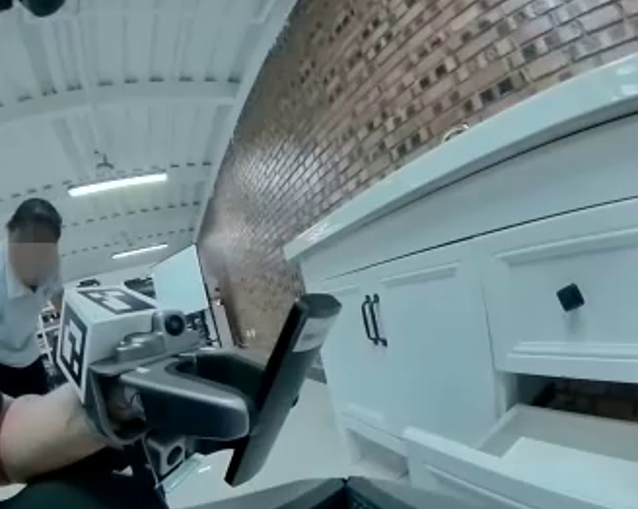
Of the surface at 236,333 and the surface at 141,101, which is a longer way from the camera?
the surface at 236,333

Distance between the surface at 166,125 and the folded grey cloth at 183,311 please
not in the image

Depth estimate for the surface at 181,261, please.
3.92m

